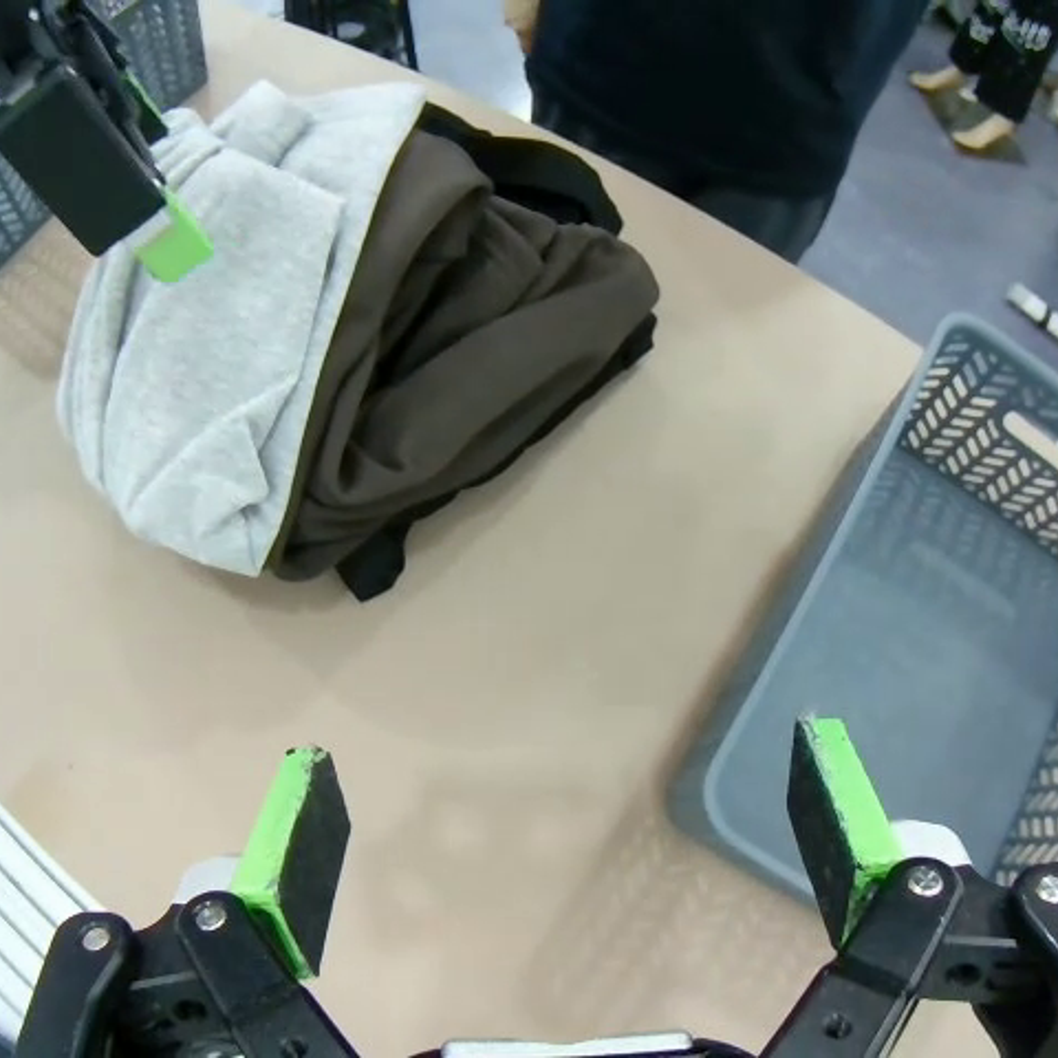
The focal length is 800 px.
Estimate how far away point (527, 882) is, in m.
0.391
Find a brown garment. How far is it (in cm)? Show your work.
Location: (486, 309)
Edge pixels: (334, 565), (536, 213)
Apparent size = √((536 - 334)² + (565 - 213)²) = 406 px
True size ≈ 19.9 cm
Distance from the camera = focal length × true size / apparent size = 800 × 19.9 / 406 = 39.2 cm
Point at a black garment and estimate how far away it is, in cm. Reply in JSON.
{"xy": [737, 93], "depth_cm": 58.0}
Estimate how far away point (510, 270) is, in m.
0.359
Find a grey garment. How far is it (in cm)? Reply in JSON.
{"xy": [188, 384], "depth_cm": 30.5}
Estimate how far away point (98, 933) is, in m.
0.078
